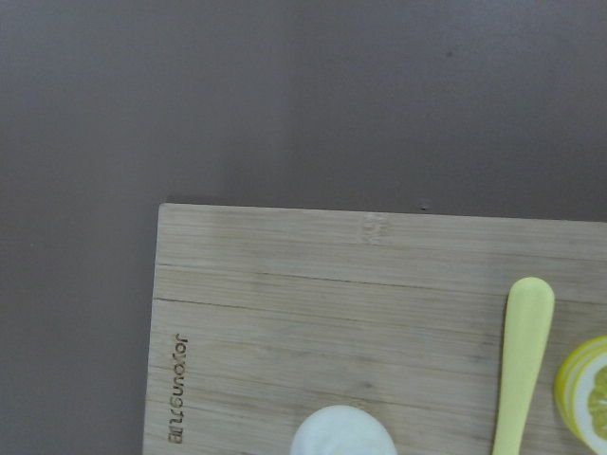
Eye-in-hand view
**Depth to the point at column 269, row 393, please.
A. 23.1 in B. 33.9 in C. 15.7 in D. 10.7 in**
D. 10.7 in

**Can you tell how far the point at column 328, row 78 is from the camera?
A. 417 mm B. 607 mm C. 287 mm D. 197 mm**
C. 287 mm

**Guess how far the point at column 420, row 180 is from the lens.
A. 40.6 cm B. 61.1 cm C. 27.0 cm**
C. 27.0 cm

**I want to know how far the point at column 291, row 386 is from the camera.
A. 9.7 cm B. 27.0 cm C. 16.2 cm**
B. 27.0 cm

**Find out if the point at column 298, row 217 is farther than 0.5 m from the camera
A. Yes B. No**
B. No

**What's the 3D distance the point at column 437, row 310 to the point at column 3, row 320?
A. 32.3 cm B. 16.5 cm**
A. 32.3 cm

